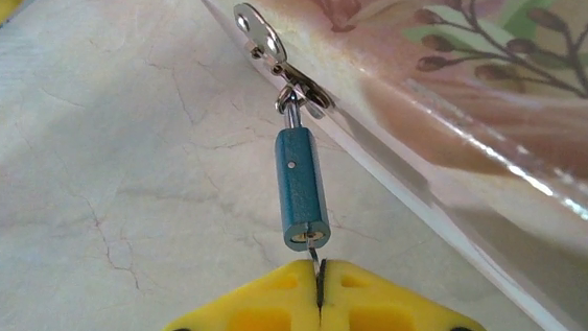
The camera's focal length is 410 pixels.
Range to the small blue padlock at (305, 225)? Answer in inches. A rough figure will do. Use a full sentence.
The small blue padlock at (305, 225) lies at roughly 4 inches from the camera.
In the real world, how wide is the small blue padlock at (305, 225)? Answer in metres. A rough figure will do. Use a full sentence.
From the image, the width of the small blue padlock at (305, 225) is estimated at 0.01 metres.
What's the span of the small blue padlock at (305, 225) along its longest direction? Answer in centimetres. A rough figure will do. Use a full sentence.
The physical length of the small blue padlock at (305, 225) comes to roughly 4 centimetres.
